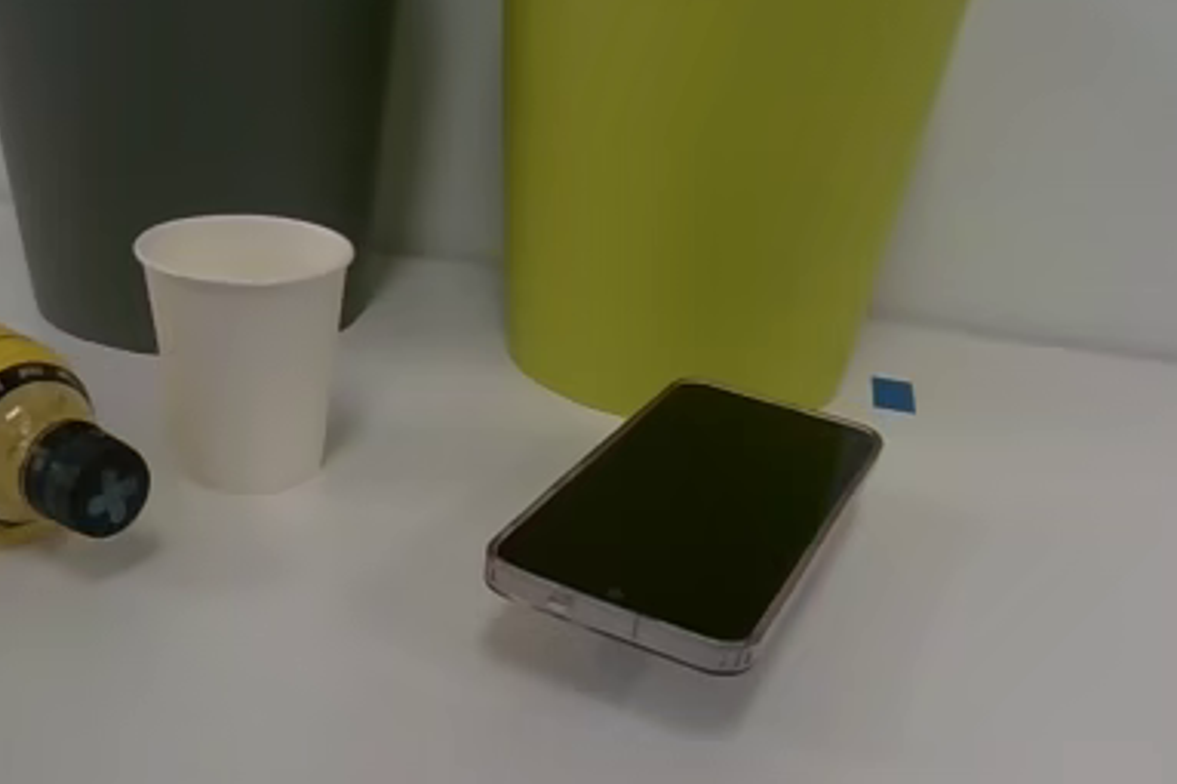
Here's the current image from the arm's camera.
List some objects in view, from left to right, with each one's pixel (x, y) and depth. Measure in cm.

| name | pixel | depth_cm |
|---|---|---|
| white paper cup | [244, 308] | 38.4 |
| black smartphone | [689, 527] | 35.7 |

